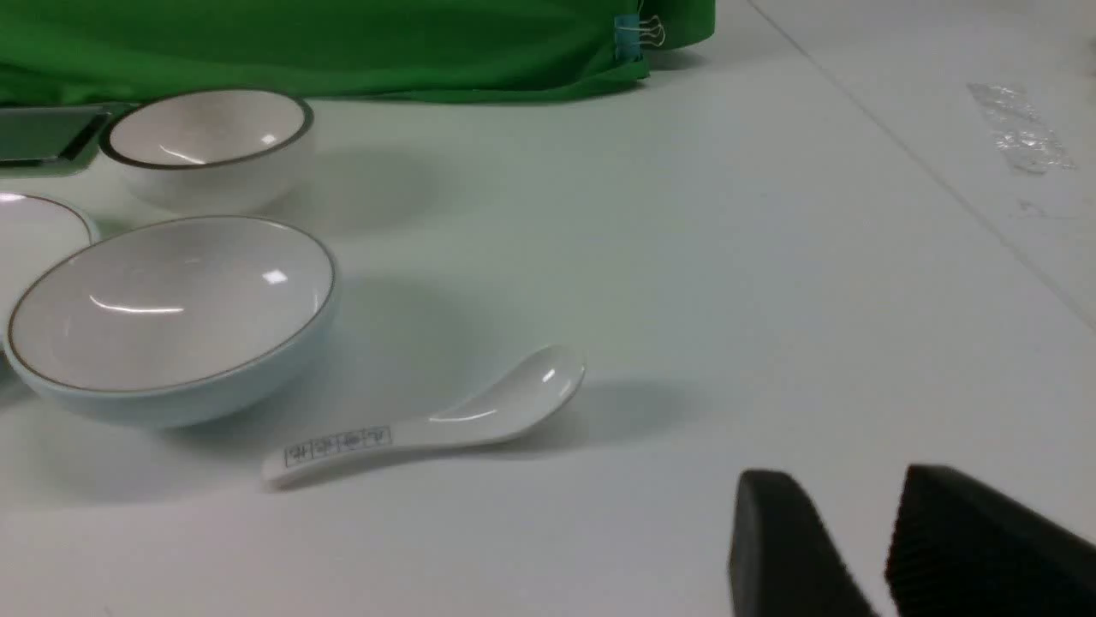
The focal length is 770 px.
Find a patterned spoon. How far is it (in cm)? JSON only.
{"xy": [427, 428], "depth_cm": 31.8}
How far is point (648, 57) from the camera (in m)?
0.712
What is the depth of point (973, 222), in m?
0.474
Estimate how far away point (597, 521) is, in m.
0.290
